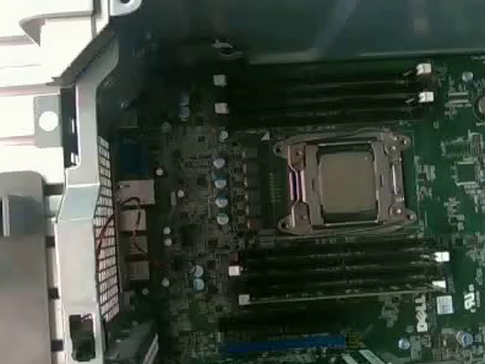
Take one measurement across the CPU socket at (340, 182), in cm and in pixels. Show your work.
True size ≈ 8.3 cm
Edge pixels: (290, 185), (402, 179)
Size in pixels = √((402 - 290)² + (185 - 179)²) = 112 px
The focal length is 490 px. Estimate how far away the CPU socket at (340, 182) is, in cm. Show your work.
Depth = focal length · true size / size in pixels = 490 · 8.3 / 112 = 36.3 cm
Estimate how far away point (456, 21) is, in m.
0.303
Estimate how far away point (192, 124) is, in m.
0.359
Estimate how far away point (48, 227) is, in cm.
37.2
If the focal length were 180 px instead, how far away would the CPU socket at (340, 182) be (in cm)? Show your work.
Depth = focal length · true size / size in pixels = 180 · 8.3 / 112 = 13.3 cm
